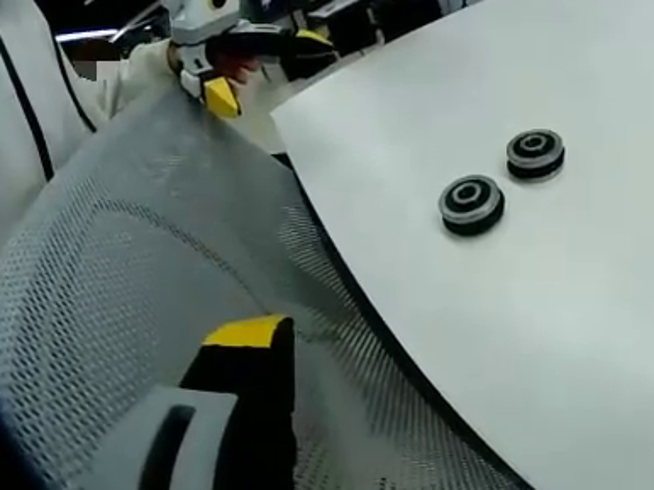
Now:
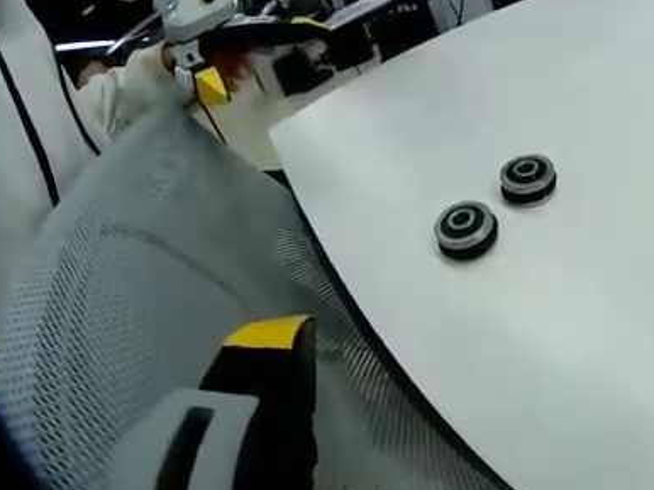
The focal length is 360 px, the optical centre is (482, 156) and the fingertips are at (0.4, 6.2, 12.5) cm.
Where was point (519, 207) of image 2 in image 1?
[525, 182]
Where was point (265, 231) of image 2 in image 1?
[266, 213]
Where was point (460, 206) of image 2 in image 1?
[465, 179]
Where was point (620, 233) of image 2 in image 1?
[629, 211]
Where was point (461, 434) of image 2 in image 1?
[467, 420]
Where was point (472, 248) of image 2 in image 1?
[477, 222]
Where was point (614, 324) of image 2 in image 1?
[622, 307]
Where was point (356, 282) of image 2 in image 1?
[358, 261]
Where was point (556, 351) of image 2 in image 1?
[564, 332]
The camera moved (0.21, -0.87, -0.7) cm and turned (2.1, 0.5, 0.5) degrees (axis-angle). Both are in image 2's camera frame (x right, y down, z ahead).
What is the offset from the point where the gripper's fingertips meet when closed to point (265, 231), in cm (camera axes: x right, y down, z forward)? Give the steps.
In image 1: (266, 213)
Lens distortion: too large to triangulate
Depth ≈ 28.2 cm
Right of the camera ≈ -19.9 cm
Down from the camera ≈ 6.9 cm
From the fingertips = (right, down, depth) - fingertips = (-19.9, 6.9, 28.2) - (0.4, 6.2, 12.5) = (-20.3, 0.7, 15.7) cm
Would closing now pinch that exact spot? no
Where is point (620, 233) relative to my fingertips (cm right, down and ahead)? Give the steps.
In image 1: (629, 211)
Lens distortion: too large to triangulate
Depth ≈ 22.2 cm
Right of the camera ≈ 9.2 cm
Down from the camera ≈ 5.1 cm
From the fingertips = (right, down, depth) - fingertips = (9.2, 5.1, 22.2) - (0.4, 6.2, 12.5) = (8.8, -1.1, 9.7) cm
Would closing now pinch that exact spot? no
